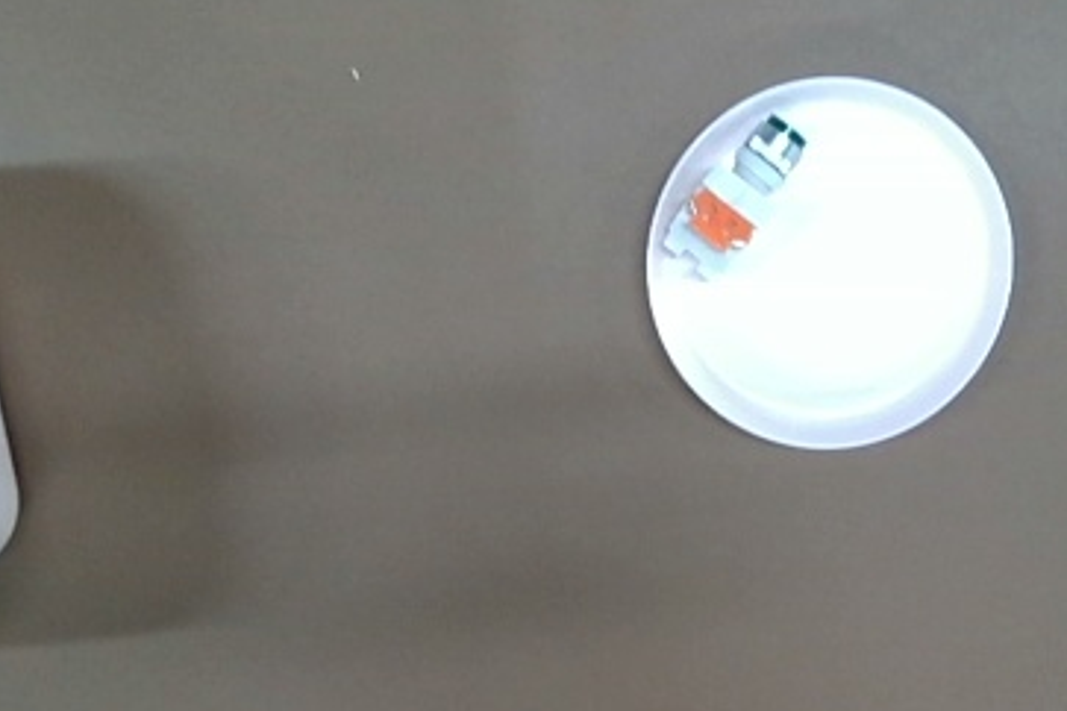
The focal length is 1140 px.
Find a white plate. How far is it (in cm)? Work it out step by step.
Pixel: (862, 307)
Endpoints: (830, 77), (830, 448)
Span in the image = 448 - 77 = 371 px
True span ≈ 18.7 cm
Distance from the camera = focal length * true span / span in the image = 1140 * 18.7 / 371 = 57.5 cm
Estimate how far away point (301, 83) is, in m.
0.58
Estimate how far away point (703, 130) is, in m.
0.58
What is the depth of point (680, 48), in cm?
57.0
